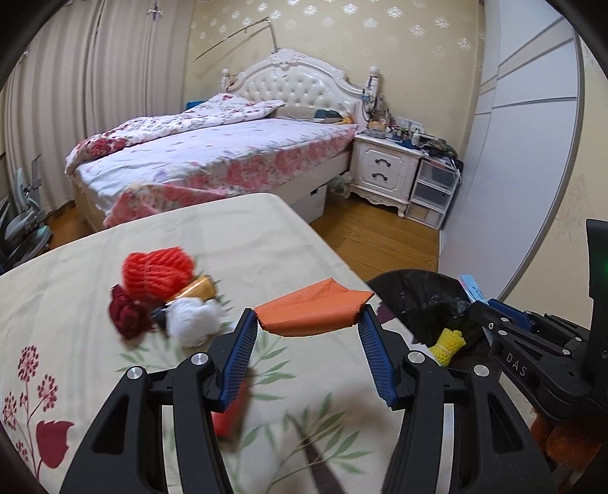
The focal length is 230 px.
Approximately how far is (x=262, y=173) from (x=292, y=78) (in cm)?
172.7

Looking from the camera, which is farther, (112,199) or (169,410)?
(112,199)

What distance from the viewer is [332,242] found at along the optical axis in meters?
1.415

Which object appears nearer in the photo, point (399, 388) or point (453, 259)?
point (399, 388)

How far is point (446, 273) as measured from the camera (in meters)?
1.071

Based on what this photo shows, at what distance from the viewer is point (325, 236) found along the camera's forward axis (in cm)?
145.5

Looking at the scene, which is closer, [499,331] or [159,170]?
[499,331]

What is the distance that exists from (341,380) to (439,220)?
1.863 metres

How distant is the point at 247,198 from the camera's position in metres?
0.401

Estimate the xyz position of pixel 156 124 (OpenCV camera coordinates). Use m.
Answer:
(-1.173, -1.014, 1.321)

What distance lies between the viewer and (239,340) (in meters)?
0.090

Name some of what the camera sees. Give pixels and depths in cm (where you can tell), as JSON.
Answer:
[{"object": "white paper ball", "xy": [194, 321], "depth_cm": 16.3}, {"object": "orange wrapper", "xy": [312, 311], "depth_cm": 11.2}, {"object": "bin", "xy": [414, 293], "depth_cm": 38.6}, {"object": "floral cloth", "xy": [76, 304]}, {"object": "red foam net", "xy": [158, 271]}, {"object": "white nightstand", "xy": [386, 169], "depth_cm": 163.8}]

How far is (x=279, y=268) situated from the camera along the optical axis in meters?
0.266

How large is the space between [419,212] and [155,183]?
180.3cm

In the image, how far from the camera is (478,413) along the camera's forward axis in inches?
1.70

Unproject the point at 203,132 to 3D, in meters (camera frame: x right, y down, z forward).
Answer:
(-0.593, -0.702, 1.106)

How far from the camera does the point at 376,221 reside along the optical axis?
66.42 inches
